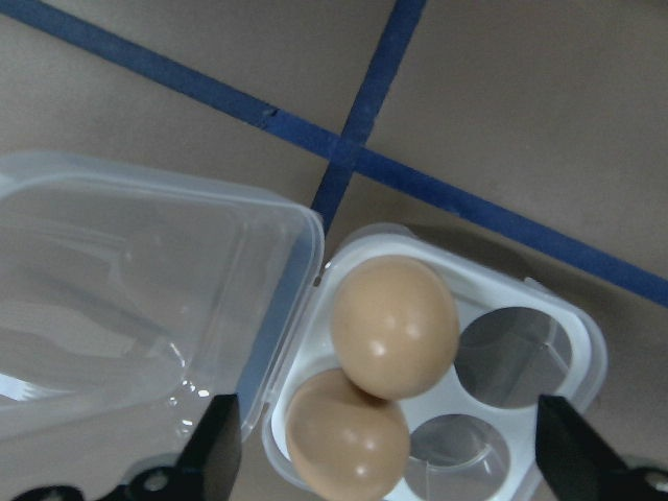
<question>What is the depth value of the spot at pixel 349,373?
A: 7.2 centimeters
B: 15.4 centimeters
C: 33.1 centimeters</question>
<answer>B: 15.4 centimeters</answer>
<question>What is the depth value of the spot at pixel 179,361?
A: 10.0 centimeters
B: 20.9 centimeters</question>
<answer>B: 20.9 centimeters</answer>
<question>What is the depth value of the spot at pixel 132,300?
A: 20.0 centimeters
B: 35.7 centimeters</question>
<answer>A: 20.0 centimeters</answer>
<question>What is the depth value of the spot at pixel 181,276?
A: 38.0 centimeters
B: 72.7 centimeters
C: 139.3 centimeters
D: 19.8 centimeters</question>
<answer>D: 19.8 centimeters</answer>
